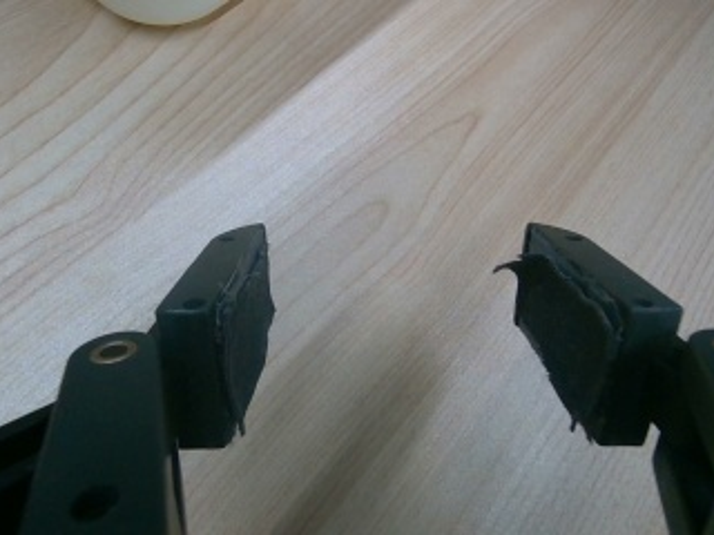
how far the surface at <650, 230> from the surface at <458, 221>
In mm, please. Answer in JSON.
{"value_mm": 63}
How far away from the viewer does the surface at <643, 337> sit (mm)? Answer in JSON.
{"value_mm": 69}
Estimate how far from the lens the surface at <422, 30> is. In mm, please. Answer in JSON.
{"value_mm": 177}
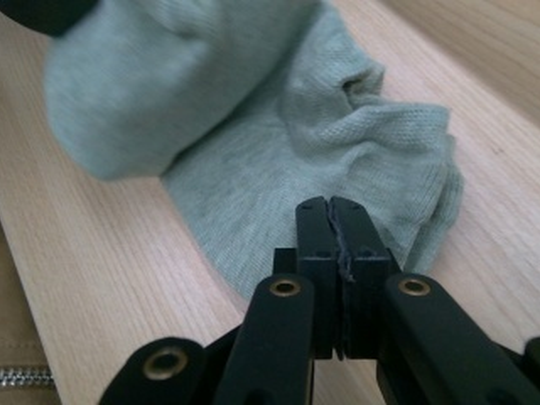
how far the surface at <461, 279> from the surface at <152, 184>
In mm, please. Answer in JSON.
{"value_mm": 110}
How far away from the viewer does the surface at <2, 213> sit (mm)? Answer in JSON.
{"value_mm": 155}
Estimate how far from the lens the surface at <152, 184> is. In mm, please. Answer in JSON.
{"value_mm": 141}
